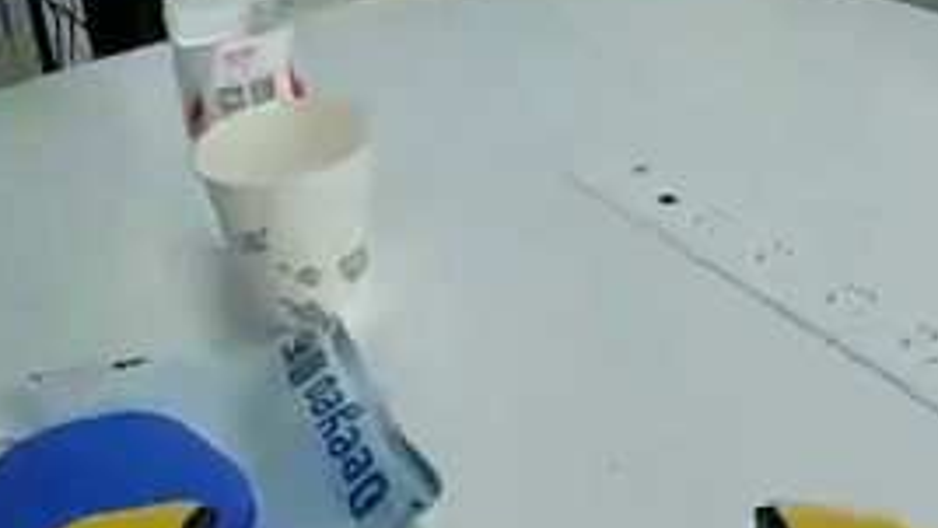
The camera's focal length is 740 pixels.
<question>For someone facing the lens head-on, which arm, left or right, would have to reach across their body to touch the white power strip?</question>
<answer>right</answer>
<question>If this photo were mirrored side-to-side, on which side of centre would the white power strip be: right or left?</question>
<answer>left</answer>
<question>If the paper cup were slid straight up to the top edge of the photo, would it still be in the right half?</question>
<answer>no</answer>
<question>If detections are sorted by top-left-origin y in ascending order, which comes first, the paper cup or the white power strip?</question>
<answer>the paper cup</answer>
